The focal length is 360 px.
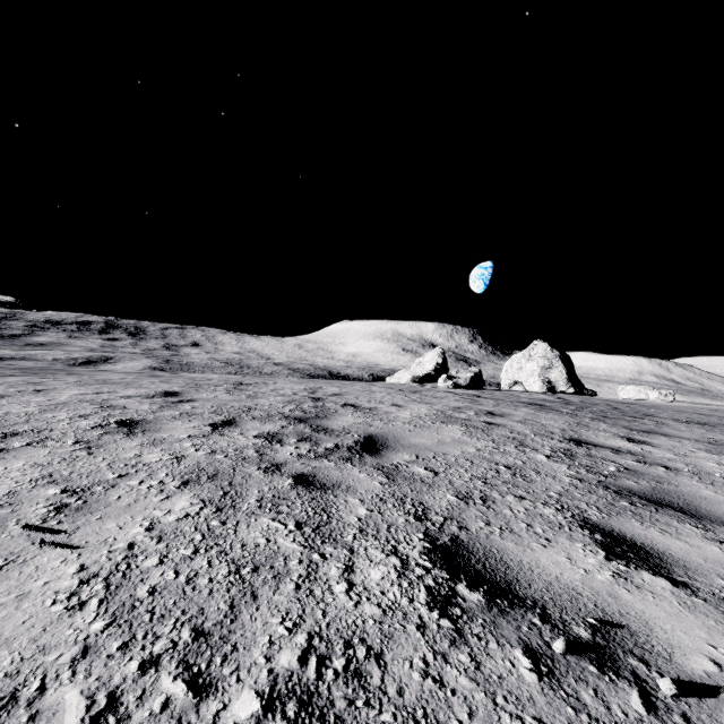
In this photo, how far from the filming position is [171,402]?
618 cm

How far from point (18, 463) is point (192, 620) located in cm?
248

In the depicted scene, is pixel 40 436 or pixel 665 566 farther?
pixel 40 436

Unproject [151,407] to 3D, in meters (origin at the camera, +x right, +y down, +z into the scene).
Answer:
(-3.14, 0.68, 5.39)

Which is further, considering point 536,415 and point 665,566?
point 536,415

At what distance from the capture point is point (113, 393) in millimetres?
7070

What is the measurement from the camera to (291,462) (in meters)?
3.15

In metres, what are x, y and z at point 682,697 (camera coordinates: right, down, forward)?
(1.00, 1.04, 1.13)

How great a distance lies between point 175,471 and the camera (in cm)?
275

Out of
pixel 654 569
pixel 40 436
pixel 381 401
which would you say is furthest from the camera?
pixel 381 401

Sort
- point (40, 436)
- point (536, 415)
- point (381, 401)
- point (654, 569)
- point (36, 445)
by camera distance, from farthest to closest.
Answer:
point (381, 401)
point (536, 415)
point (40, 436)
point (36, 445)
point (654, 569)

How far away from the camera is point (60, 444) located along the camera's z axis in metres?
3.29

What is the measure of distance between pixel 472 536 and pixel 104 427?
3981mm

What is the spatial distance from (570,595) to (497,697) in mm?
703

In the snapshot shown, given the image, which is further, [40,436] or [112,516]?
[40,436]

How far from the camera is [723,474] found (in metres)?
3.84

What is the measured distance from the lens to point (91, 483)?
8.01 ft

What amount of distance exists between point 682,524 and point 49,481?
14.1 feet

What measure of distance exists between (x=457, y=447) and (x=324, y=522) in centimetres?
241

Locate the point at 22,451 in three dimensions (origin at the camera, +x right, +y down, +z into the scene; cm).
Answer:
(-284, 75, 302)

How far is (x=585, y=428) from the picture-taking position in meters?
6.15

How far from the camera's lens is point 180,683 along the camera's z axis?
3.51ft

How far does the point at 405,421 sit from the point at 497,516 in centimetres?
340
